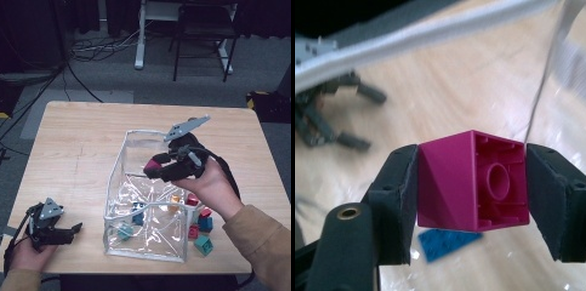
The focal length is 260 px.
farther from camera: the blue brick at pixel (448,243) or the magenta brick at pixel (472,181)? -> the blue brick
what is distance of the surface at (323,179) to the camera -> roughly 0.34 metres
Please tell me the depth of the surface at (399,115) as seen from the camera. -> roughly 0.37 metres
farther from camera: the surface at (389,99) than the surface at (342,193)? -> yes
